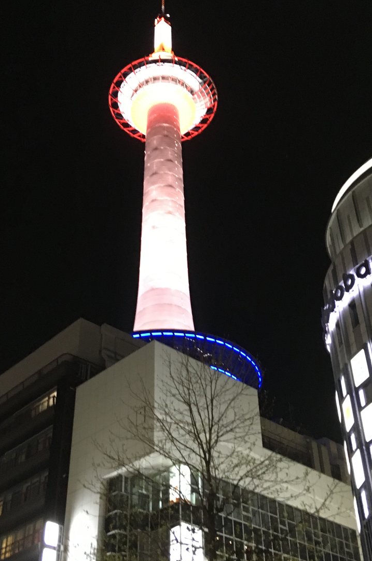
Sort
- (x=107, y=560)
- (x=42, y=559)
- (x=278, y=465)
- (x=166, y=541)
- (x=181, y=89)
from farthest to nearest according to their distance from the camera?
(x=181, y=89)
(x=278, y=465)
(x=42, y=559)
(x=166, y=541)
(x=107, y=560)

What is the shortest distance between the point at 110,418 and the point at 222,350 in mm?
15542

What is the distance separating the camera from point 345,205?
47.0 metres

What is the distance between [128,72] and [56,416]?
46.2 meters

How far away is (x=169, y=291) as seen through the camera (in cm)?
6218

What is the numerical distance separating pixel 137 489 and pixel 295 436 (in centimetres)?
2115

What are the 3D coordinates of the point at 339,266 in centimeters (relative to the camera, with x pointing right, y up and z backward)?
(952, 87, -4597)

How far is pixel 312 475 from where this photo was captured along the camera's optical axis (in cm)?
4742

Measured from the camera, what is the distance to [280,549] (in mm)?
39277

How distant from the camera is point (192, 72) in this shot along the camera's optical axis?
259 feet

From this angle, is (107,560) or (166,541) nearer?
(107,560)

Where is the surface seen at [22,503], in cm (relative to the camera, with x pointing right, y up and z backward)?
(-963, -1307, -4349)

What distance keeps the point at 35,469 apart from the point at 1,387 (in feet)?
45.0

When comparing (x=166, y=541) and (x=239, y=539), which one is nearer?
(x=166, y=541)

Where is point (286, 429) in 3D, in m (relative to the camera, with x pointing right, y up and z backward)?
(7.68, -11.36, -56.60)

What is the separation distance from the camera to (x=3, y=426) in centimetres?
4940

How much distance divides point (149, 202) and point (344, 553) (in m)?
36.2

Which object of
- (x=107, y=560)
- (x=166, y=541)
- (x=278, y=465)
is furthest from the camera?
(x=278, y=465)

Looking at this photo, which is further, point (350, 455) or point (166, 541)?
point (350, 455)

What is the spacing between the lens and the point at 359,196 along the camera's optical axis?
45928mm

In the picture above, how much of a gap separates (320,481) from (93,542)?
17122mm

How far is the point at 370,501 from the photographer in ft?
124

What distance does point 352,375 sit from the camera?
42.0 m
